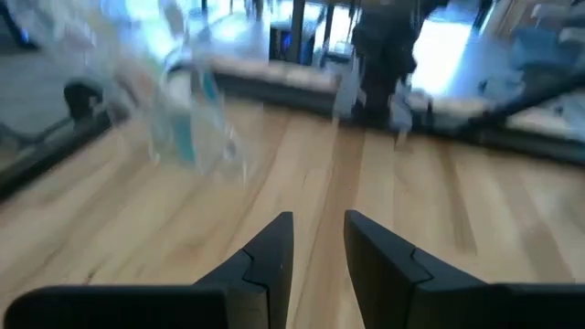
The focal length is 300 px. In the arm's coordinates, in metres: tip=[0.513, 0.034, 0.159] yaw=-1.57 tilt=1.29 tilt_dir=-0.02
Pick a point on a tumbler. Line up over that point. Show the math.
Tumbler: pixel (183, 123)
Spot straight below the gripper: below the image
Offset right in the image ≈ -0.131 m
Offset up in the image ≈ 0.221 m
Image right, in the arm's axes = (cos(yaw), sin(yaw)) = (cos(-1.57), sin(-1.57)) = (0.001, -1.000)
Image up, in the arm's axes = (-sin(yaw), cos(yaw)) = (1.000, 0.001)
Move = offset right × image right + offset up × image up = -0.131 × (0.001, -1.000) + 0.221 × (1.000, 0.001) = (0.221, 0.131) m
Target = tip + move = (0.513, 0.034) + (0.221, 0.131) = (0.734, 0.165) m
Distance to move = √(0.221² + 0.131²) = 0.257 m
Lined up before the move (within 0.02 m)? 0.257 ≥ 0.02, so no
